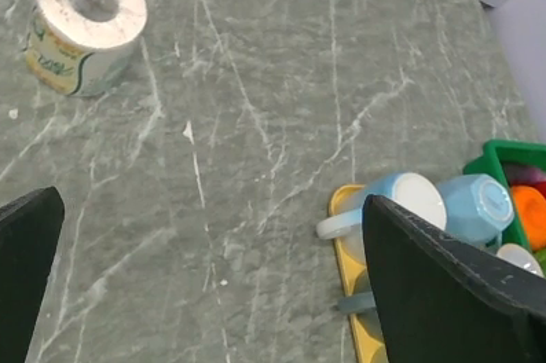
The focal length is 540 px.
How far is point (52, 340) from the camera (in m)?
0.439
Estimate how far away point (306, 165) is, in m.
0.628
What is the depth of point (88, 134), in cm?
53.1
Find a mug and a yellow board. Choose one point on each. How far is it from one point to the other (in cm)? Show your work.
Mug: at (477, 202), depth: about 55.5 cm
Yellow board: at (367, 347), depth: about 55.5 cm
Offset across the image: about 18.8 cm
Depth offset = 55.5 - 55.5 = 0.0 cm
Total distance = sqrt(offset across the image^2 + depth offset^2) = sqrt(18.8^2 + 0.0^2) = 18.8 cm
